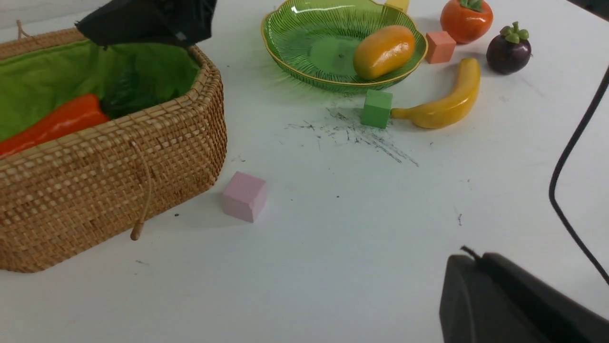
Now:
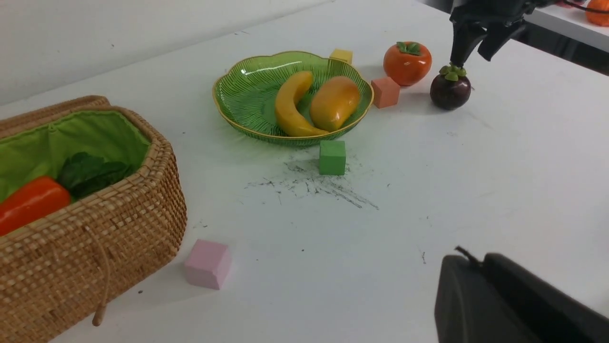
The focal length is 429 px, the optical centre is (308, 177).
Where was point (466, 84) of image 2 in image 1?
[527, 48]
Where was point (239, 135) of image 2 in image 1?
[283, 74]
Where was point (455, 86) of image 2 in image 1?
[514, 49]
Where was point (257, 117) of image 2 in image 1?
[302, 59]
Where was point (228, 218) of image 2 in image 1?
[266, 156]
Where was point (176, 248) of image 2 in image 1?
[214, 178]
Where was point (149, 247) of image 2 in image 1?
[190, 172]
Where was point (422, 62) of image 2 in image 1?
[483, 19]
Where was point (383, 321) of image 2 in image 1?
[412, 275]
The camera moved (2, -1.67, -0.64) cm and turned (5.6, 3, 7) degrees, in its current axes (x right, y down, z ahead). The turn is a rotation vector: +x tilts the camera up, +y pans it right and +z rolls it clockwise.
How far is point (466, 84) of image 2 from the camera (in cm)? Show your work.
Match in image 1: (527, 48)
Lens distortion: small
Corrected for the turn = (527, 48) rotated by (-5.6, -3, -7) degrees = (480, 72)
Shift in x = 480 − 466 = 14 px
Pixels from centre = 480 − 308 = 172 px
Depth = (focal length × move right − pixels from centre × move ahead) / shift = (429 × 2 − 172 × (-0.64)) / 14 = (858 − (-110.08)) / 14 = 968.08 / 14 = 69.1 cm
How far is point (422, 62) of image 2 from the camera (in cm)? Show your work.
Match in image 1: (483, 19)
Lens distortion: small
Corrected for the turn = (483, 19) rotated by (-5.6, -3, -7) degrees = (435, 50)
Shift in x = 435 − 422 = 13 px
Pixels from centre = 435 − 308 = 127 px
Depth = (focal length × move right − pixels from centre × move ahead) / shift = (429 × 2 − 127 × (-0.64)) / 13 = (858 − (-81.28)) / 13 = 939.28 / 13 = 72.3 cm
